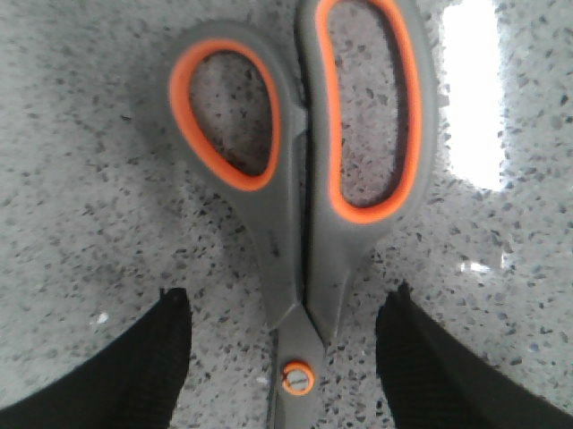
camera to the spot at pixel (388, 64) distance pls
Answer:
It's 126 millimetres away.
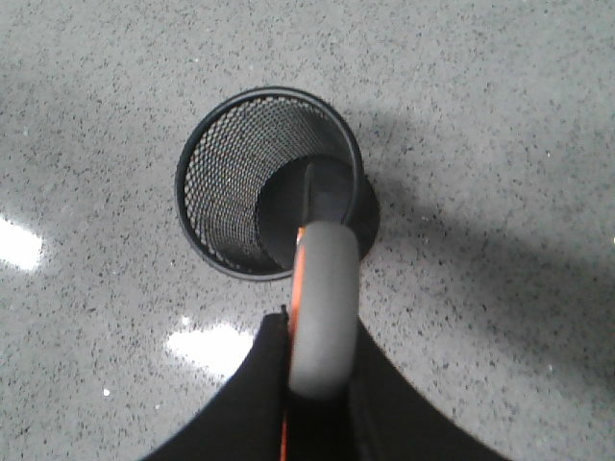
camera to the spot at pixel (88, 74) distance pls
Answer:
It's 371 millimetres away.
